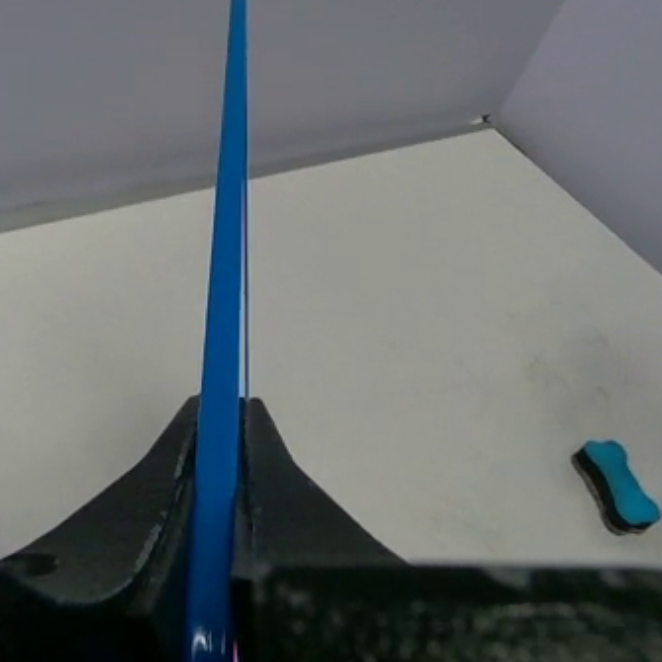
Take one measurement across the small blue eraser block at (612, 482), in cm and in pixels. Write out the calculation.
True size ≈ 7.2 cm
Endpoints: (589, 443), (641, 530)
Apparent size = √((641 - 589)² + (530 - 443)²) = 101 px
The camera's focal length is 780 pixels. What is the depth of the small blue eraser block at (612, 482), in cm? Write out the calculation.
Distance = focal length × true size / apparent size = 780 × 7.2 / 101 = 55.6 cm
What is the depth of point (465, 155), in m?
0.89
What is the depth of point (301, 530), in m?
0.09
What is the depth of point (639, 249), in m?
0.90
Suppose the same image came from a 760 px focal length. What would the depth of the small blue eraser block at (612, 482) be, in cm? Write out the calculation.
Distance = focal length × true size / apparent size = 760 × 7.2 / 101 = 54.2 cm
